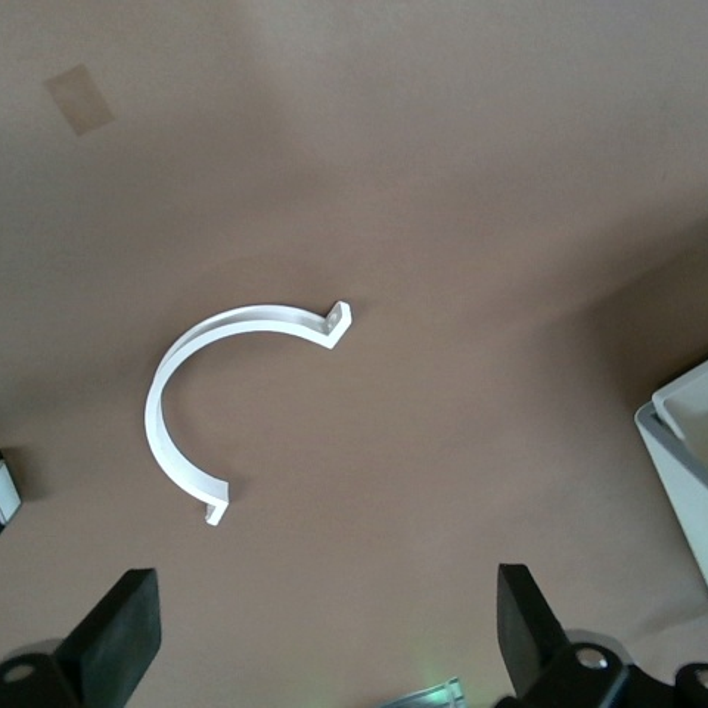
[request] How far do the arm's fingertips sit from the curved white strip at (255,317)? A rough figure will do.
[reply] 0.24 metres from the fingertips.
